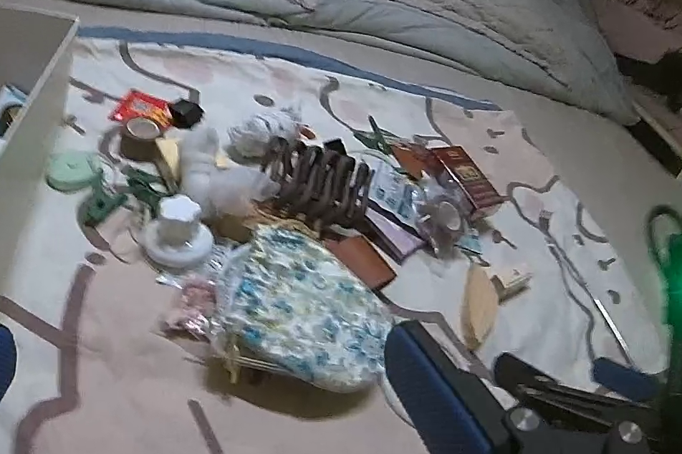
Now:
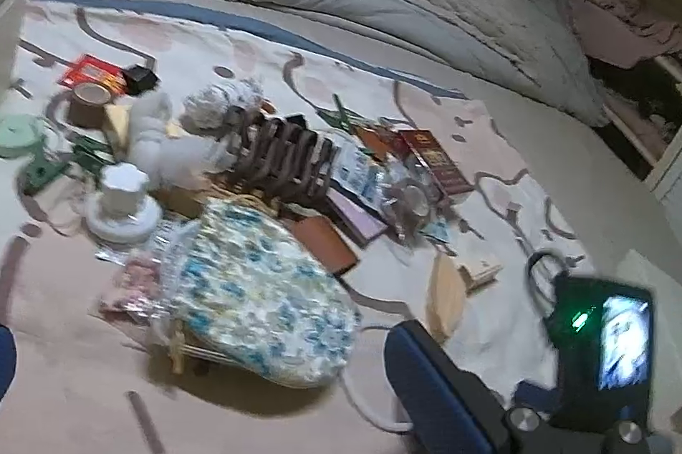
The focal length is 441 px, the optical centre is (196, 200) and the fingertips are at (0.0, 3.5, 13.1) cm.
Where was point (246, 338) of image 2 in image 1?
[294, 349]
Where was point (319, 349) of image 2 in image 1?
[359, 358]
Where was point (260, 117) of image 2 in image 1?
[300, 144]
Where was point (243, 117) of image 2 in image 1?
[285, 145]
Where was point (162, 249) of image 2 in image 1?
[217, 272]
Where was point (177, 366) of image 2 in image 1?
[233, 377]
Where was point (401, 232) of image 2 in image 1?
[436, 246]
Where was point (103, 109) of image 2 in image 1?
[154, 143]
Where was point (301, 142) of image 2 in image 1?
[339, 166]
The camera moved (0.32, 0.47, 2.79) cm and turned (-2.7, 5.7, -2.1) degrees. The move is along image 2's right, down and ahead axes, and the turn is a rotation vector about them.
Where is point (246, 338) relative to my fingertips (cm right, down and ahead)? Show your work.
In image 1: (294, 349)
Lens distortion: too large to triangulate
Depth by eye: about 20.5 cm
Right of the camera: about 2.4 cm
Down from the camera: about 6.6 cm
From the fingertips = (right, down, depth) - fingertips = (2.4, 6.6, 20.5) - (0.0, 3.5, 13.1) = (2.4, 3.1, 7.4) cm
If I closed now, would that point be between the fingertips? no
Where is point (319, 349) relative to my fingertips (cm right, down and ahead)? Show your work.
In image 1: (359, 358)
Lens distortion: too large to triangulate
Depth by eye: about 21.5 cm
Right of the camera: about 6.4 cm
Down from the camera: about 7.8 cm
From the fingertips = (right, down, depth) - fingertips = (6.4, 7.8, 21.5) - (0.0, 3.5, 13.1) = (6.4, 4.3, 8.4) cm
If I closed now, would that point be between the fingertips? no
